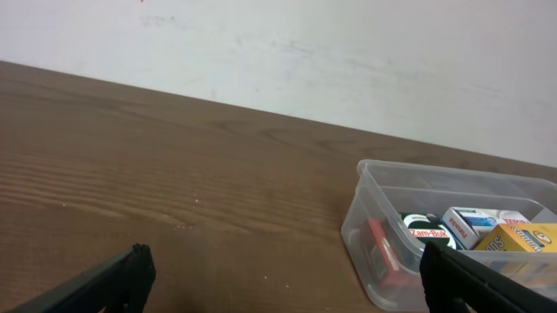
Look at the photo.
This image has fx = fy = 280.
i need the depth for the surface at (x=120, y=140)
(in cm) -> About 41 centimeters.
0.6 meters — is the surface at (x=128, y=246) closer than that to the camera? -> Yes.
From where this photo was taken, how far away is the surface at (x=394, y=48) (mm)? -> About 554 millimeters.
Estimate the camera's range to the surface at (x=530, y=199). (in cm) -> About 40 centimeters.
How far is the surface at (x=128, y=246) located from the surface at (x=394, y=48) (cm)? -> About 56 centimeters.
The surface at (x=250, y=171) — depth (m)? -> About 0.42 meters.
